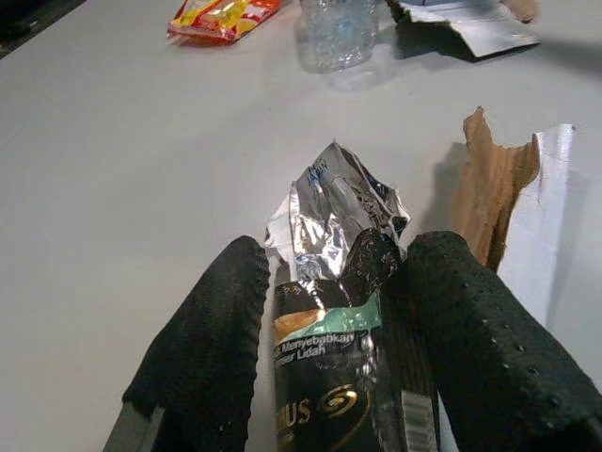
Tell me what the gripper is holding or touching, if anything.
The gripper is holding a dark, shiny wrapper with a torn silver foil end.
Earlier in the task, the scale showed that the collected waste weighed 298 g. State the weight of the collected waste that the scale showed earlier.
The scale showed 298 g.
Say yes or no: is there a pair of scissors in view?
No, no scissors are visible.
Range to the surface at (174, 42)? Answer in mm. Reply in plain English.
The surface at (174, 42) sits about 433 mm away.
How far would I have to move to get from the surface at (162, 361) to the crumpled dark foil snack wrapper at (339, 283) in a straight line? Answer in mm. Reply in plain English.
51 mm
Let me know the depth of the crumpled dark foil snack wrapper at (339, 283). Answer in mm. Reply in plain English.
I'd estimate 101 mm.
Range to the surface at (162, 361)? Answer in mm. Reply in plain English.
Looks like 63 mm.
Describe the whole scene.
Two black, textured gripper fingers are closed around a dark wrapper with a silver end, above a pale, smooth surface. A torn piece of brown and white cardboard lies to the right. Farther back are a red and yellow packet, a clear plastic item and another torn piece with a pale surface.
